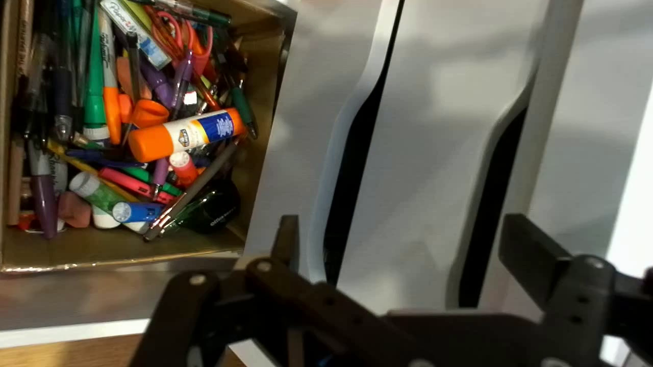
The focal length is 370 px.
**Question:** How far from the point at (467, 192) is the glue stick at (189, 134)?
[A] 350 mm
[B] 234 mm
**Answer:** [B]

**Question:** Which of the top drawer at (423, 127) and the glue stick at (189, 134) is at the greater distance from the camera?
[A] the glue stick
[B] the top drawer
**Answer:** [A]

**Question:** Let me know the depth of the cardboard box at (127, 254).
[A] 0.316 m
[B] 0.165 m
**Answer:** [A]

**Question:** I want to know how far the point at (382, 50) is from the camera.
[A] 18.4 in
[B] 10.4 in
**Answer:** [B]

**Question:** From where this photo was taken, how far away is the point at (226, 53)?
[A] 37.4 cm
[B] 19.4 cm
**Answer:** [A]

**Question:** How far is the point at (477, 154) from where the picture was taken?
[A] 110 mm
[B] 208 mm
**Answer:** [B]

